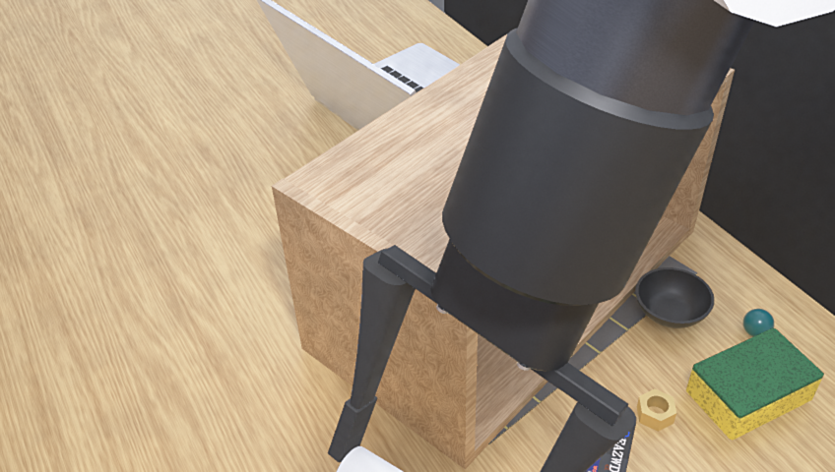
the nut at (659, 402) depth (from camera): 82.7 centimetres
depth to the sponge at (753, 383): 80.0 centimetres
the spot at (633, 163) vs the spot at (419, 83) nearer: the spot at (633, 163)
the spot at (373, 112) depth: 106.4 centimetres
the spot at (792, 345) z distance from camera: 83.1 centimetres
